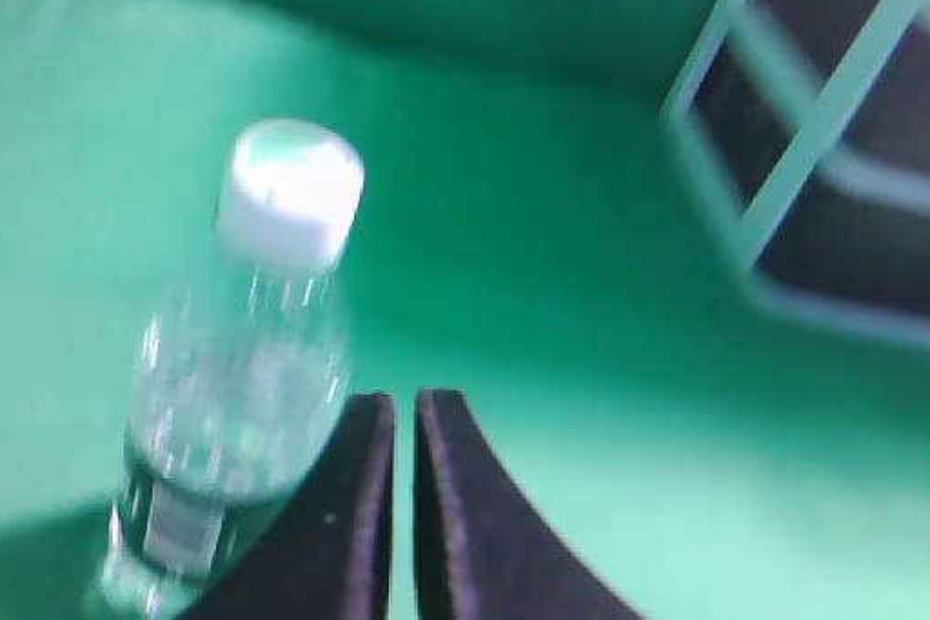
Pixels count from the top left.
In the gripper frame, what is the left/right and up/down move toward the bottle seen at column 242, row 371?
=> left 0.043 m, then down 0.048 m
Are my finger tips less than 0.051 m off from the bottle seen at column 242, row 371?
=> no
